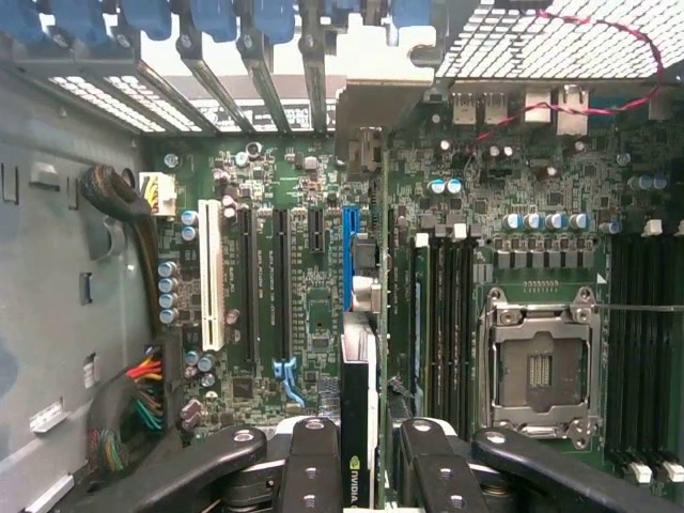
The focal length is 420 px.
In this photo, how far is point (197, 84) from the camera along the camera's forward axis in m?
0.167

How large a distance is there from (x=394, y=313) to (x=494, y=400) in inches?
3.19

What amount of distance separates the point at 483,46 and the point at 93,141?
181 mm

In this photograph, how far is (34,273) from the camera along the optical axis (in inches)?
6.24

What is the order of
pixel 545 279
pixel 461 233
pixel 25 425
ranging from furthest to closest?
pixel 545 279, pixel 461 233, pixel 25 425

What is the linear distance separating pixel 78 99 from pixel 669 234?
31.4 centimetres

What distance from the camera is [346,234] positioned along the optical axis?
247 millimetres

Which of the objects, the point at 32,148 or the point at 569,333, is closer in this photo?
the point at 32,148

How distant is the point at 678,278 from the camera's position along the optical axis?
0.252 meters

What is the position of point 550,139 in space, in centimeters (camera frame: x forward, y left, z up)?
(24.9, -12.5, 7.3)

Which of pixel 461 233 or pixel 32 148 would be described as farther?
pixel 461 233

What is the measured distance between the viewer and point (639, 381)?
0.259m

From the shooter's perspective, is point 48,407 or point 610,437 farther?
point 610,437

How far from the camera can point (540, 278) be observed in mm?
254

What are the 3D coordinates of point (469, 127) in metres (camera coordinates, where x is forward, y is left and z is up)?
(0.245, -0.075, 0.078)

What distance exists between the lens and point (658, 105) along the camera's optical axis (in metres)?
0.226

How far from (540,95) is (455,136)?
0.048 meters

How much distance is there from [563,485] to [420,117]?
0.673 feet

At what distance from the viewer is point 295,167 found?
0.815 ft

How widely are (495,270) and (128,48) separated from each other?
215 millimetres

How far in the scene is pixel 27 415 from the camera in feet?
0.504

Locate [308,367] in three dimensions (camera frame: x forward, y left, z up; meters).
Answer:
(0.255, 0.020, -0.064)

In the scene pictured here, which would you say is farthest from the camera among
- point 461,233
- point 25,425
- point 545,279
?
point 545,279
